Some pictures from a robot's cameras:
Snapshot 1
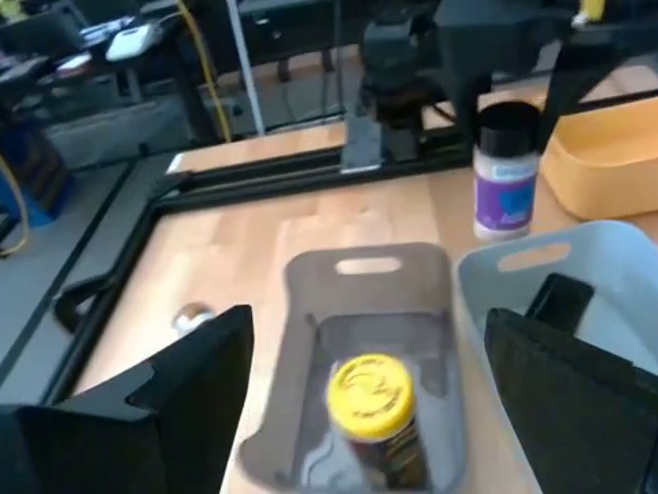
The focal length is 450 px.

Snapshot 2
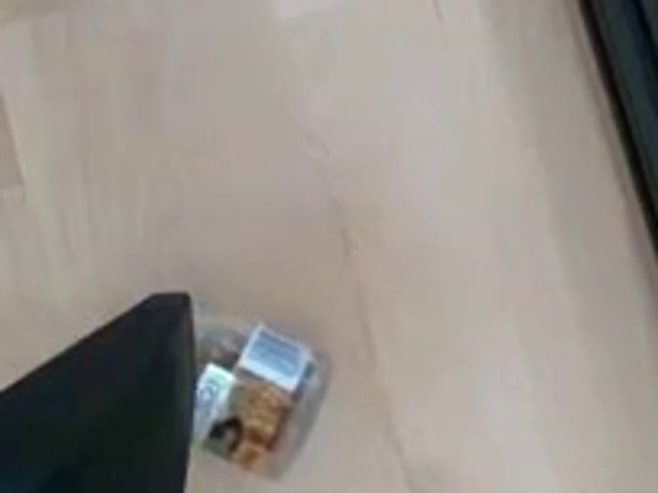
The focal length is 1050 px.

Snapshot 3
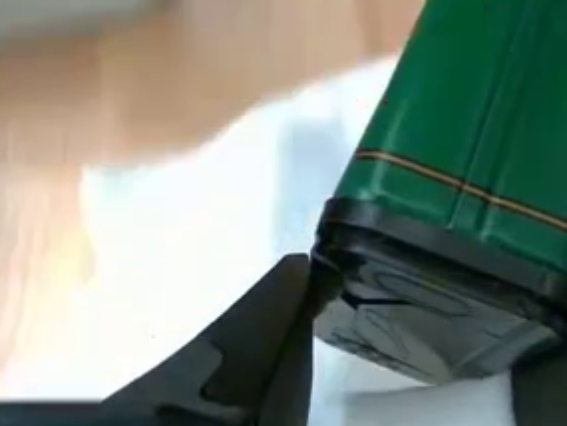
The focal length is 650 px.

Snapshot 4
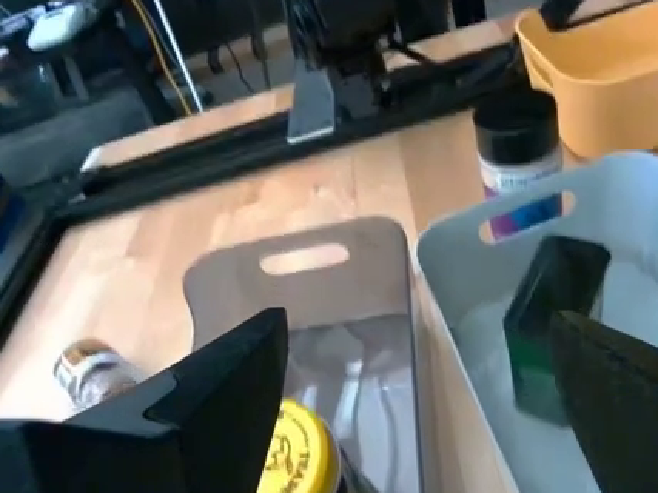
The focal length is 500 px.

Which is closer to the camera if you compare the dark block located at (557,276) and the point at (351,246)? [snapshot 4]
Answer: dark block located at (557,276)
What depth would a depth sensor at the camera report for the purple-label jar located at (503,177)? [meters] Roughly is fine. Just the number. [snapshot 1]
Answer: 0.33
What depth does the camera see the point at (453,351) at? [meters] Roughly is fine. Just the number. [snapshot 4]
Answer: 0.24
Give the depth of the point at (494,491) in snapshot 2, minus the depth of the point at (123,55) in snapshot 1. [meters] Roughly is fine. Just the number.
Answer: -1.31
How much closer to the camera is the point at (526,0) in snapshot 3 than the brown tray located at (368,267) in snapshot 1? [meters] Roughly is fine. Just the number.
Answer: 0.34
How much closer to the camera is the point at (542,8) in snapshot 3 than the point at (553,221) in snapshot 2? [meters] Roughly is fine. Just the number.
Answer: 0.27
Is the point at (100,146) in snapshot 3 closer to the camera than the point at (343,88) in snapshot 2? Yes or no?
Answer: Yes
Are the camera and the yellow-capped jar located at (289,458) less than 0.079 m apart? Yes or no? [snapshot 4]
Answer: No
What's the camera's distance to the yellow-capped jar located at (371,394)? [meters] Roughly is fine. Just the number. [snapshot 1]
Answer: 0.25
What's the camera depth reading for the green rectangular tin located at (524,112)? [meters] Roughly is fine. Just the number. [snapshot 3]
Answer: 0.07
